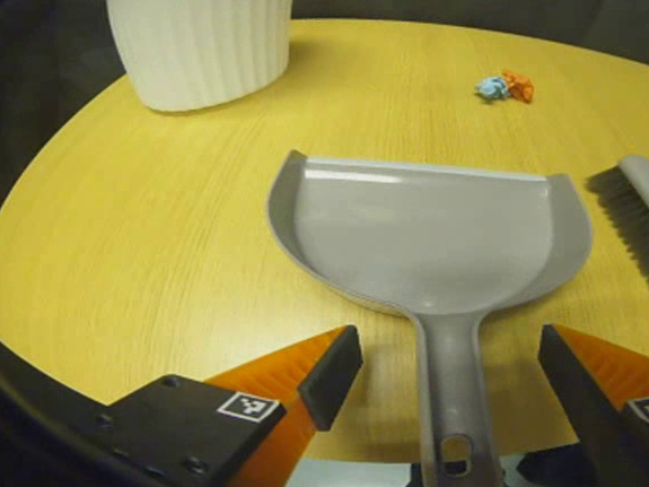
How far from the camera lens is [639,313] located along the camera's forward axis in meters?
0.153

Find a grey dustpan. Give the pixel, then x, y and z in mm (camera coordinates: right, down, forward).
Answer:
(433, 240), at (63, -2, 202)

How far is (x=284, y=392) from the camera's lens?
0.103m

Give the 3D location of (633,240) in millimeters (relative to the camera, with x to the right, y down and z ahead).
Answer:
(205, 3, 178)

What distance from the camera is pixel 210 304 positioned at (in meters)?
0.198

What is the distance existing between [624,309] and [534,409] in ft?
0.308

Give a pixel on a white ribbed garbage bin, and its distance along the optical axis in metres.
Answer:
(208,14), 0.211 metres

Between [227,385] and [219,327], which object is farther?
[219,327]

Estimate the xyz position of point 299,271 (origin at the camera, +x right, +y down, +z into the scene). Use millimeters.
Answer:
(-15, 18, 206)

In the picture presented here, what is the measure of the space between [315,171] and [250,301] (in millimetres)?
103

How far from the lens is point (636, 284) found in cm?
16.4

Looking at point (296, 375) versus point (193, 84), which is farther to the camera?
point (193, 84)

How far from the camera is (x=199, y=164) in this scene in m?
0.269

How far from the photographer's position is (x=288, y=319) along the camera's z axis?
189mm

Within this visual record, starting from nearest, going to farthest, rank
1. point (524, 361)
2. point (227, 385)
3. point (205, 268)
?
1. point (227, 385)
2. point (524, 361)
3. point (205, 268)

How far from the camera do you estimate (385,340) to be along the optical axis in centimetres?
17.5

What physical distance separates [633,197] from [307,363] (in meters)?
0.248

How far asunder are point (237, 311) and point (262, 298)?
0.054 ft

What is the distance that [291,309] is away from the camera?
7.57 inches
